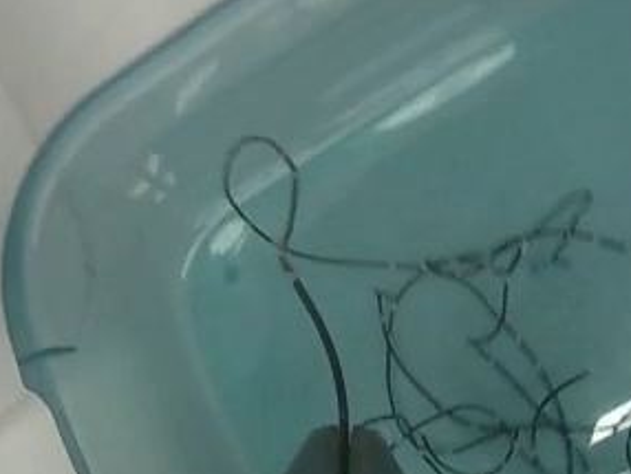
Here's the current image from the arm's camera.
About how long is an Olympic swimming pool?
50 metres
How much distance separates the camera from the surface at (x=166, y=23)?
420 mm
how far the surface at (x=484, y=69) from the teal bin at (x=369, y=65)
48 mm
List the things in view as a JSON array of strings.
["teal bin", "dark strands", "gripper tips", "white surface"]
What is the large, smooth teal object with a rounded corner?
A bin or tub
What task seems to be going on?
A gripper seems to be handling thin dark strands in a teal bin.
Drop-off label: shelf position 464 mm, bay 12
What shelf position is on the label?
464 mm
